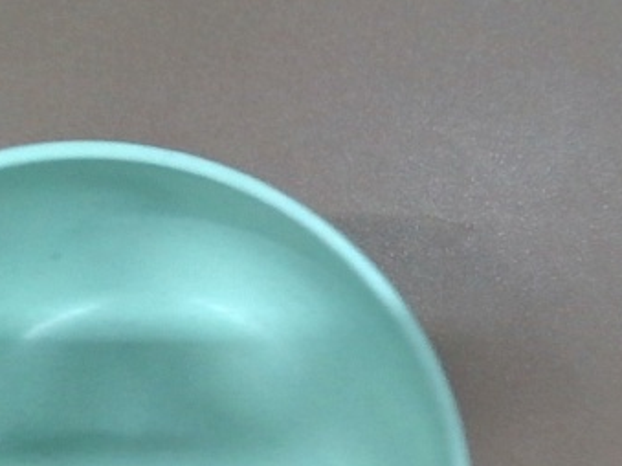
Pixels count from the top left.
The camera is separated from the spot at (320, 444) by 166 mm.
Along the camera's viewing axis, the green bowl @ (101, 402) is 173 mm out.
The camera's distance to the spot at (259, 413) comes out to 170 mm.
The camera sees the spot at (523, 221) at a depth of 171 mm.
